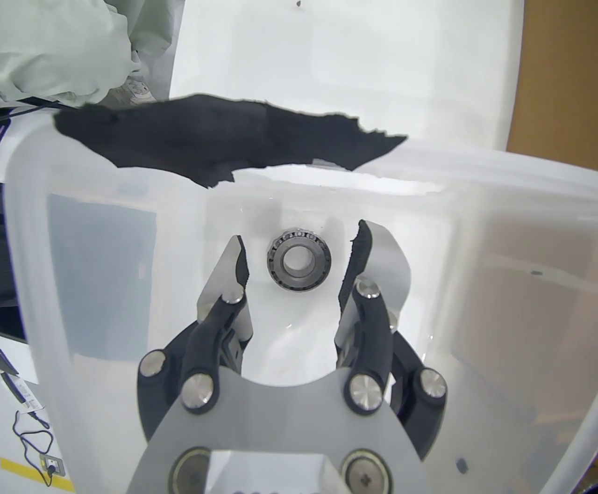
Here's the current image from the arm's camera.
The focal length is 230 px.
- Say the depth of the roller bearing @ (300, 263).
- Roughly 146 mm
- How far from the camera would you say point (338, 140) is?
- Roughly 42 mm
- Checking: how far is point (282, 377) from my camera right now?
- Roughly 165 mm
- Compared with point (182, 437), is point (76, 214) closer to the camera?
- Nope
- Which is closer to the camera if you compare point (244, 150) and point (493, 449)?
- Point (244, 150)
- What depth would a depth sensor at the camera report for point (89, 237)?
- Roughly 145 mm
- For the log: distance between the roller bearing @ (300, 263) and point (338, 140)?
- Roughly 110 mm
